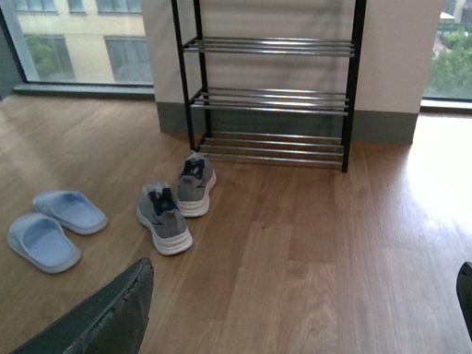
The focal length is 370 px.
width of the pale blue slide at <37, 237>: 4.1 in
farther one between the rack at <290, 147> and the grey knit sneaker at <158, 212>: The rack
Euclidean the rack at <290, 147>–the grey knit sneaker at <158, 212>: 22.8 in
